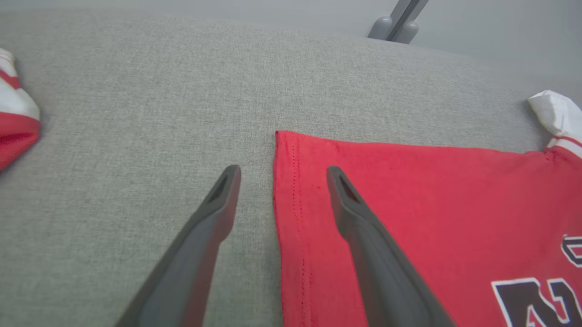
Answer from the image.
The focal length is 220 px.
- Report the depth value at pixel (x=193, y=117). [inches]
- Roughly 6.6 in
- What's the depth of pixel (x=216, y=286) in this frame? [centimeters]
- Roughly 12.3 cm
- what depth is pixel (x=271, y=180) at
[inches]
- Roughly 6.1 in
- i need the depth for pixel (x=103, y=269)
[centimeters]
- Roughly 12.0 cm
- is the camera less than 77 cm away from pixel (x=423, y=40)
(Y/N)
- Y
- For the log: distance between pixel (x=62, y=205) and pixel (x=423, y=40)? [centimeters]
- Roughly 70.1 cm
